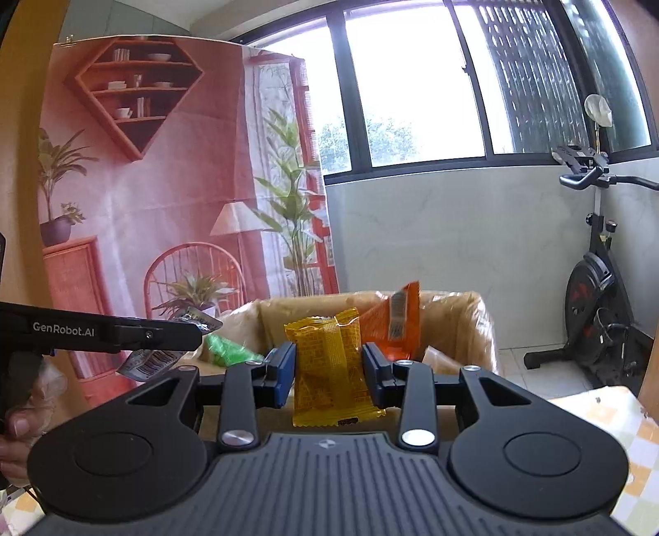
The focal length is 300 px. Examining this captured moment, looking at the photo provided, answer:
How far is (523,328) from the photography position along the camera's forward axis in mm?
1436

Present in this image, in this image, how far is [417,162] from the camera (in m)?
1.565

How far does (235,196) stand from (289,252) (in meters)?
0.352

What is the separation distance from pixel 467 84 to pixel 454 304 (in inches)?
67.28

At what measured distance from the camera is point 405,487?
0.042 meters

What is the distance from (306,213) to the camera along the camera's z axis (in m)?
1.419

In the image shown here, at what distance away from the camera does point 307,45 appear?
5.471ft

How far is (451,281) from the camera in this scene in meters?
1.533

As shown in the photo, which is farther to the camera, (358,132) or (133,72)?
(358,132)

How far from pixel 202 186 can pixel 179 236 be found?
21.1cm

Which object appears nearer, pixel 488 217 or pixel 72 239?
pixel 72 239

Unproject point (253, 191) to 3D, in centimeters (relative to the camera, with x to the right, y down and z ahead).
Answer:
(-29.8, -34.3, 123.0)

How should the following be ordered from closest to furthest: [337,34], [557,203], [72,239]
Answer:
[72,239] → [557,203] → [337,34]

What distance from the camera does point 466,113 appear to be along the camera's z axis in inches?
56.99

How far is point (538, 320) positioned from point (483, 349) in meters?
1.581

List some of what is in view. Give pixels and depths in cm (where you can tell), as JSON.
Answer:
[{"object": "silver packet", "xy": [153, 361]}, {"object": "yellow packet", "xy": [332, 367], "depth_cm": 12.3}, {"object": "exercise bike", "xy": [597, 297]}]

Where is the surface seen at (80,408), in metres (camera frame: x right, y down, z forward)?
(-0.868, 0.480, 0.754)

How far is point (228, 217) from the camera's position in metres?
1.159
